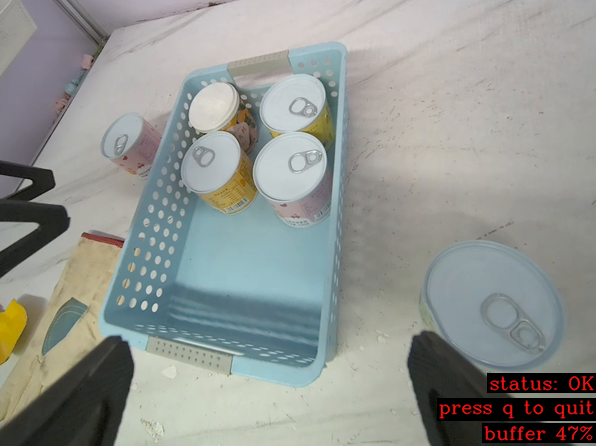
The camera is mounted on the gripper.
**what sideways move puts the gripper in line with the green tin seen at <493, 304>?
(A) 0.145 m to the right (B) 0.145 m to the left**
A

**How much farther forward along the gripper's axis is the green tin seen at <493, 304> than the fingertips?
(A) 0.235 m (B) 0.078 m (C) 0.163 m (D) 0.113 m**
B

